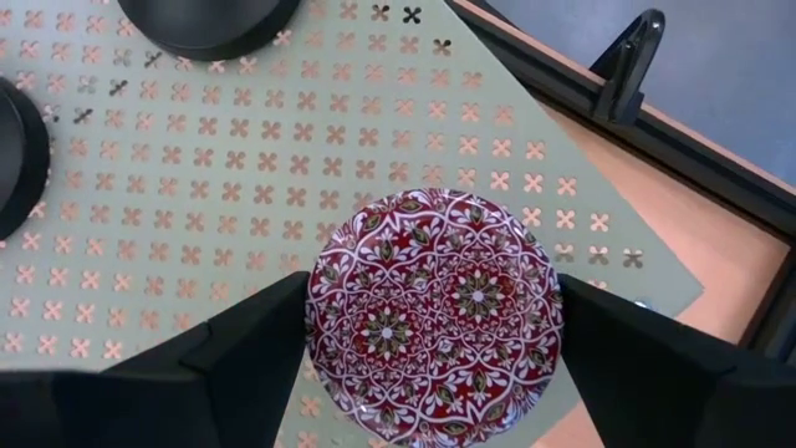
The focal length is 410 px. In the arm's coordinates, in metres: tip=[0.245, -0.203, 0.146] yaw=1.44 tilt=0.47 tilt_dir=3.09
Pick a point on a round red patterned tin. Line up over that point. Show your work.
Round red patterned tin: pixel (433, 310)
Going straight down, the gripper lands at: (435, 289)
Error right in the picture ≈ -0.001 m
Error up in the picture ≈ -0.004 m
Picture right, in the arm's axes = (cos(yaw), sin(yaw)) = (cos(1.44), sin(1.44)) = (0.130, 0.991)
Picture up, in the arm's axes = (-sin(yaw), cos(yaw)) = (-0.991, 0.130)
Move = error right · picture right + error up · picture up = -0.001 · (0.130, 0.991) + (-0.004) · (-0.991, 0.130) = (0.004, -0.002) m
New position = tip + move = (0.245, -0.203) + (0.004, -0.002) = (0.249, -0.205) m
Distance to move = √(0.004² + (-0.002)²) = 0.004 m
Lined up already (within 0.02 m)? 0.004 < 0.02, so yes
